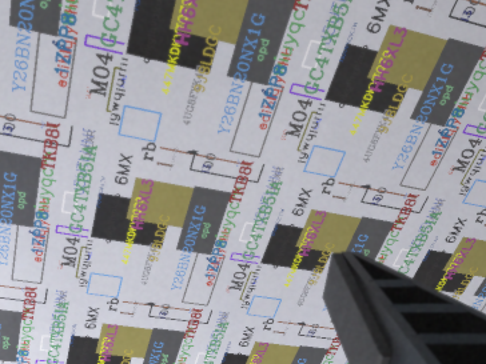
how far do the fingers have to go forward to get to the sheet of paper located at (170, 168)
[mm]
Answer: ~52 millimetres
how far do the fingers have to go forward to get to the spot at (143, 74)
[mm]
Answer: ~53 millimetres
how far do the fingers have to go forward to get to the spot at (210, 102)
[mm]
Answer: ~54 millimetres
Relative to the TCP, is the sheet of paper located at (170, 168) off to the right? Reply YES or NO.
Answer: YES
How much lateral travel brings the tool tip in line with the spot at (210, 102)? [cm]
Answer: Right by 2.2 centimetres
